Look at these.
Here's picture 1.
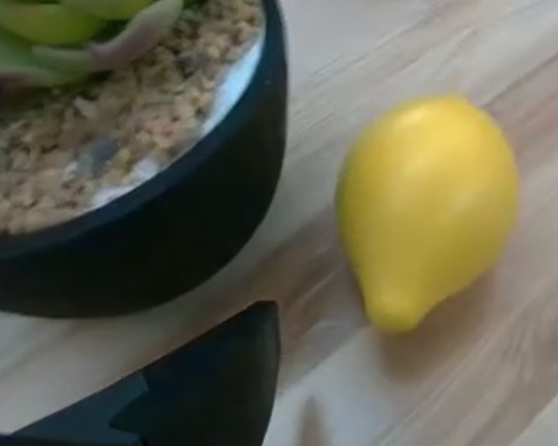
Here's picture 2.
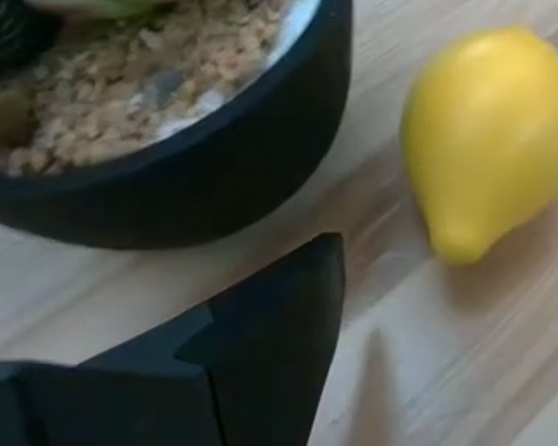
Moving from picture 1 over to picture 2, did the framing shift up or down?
down
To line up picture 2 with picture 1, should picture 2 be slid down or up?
down
